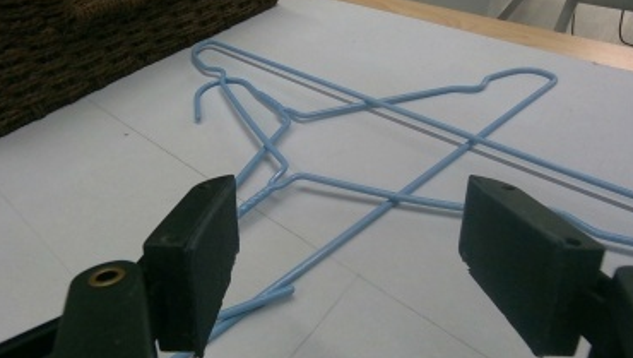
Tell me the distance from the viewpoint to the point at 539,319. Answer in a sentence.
The depth of the point at 539,319 is 72 millimetres.

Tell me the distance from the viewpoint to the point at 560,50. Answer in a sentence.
The depth of the point at 560,50 is 382 millimetres.

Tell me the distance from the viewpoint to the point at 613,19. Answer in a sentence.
The depth of the point at 613,19 is 1782 millimetres.

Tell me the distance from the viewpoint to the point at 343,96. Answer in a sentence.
The depth of the point at 343,96 is 304 millimetres.

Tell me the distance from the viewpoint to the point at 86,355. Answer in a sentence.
The depth of the point at 86,355 is 49 millimetres.

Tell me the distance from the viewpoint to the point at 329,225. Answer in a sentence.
The depth of the point at 329,225 is 212 millimetres.

